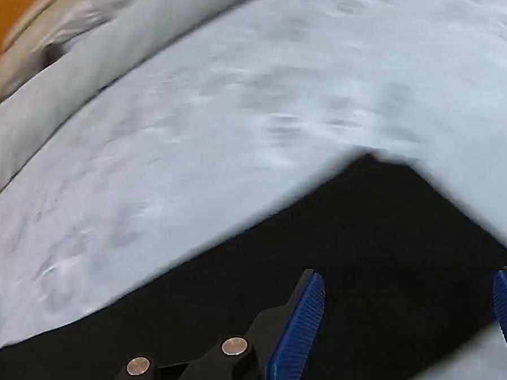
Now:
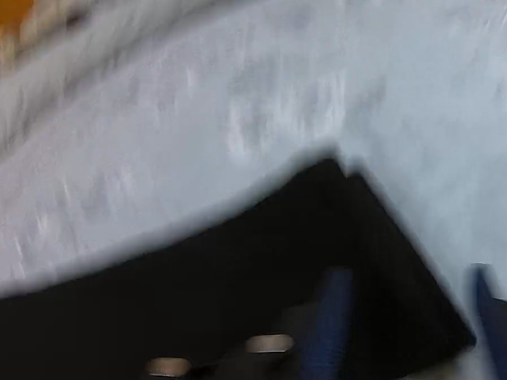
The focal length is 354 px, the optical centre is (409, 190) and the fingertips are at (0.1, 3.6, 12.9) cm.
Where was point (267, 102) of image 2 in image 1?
[288, 114]
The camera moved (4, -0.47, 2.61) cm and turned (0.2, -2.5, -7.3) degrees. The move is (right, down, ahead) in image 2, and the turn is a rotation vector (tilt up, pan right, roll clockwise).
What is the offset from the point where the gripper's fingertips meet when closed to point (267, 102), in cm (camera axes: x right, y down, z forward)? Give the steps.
Match in image 1: (288, 114)
Lens distortion: too large to triangulate
Depth ≈ 30.4 cm
Right of the camera ≈ -13.2 cm
Down from the camera ≈ -8.2 cm
From the fingertips = (right, down, depth) - fingertips = (-13.2, -8.2, 30.4) - (0.1, 3.6, 12.9) = (-13.3, -11.8, 17.5) cm
Would the fingertips close on that exact spot? no
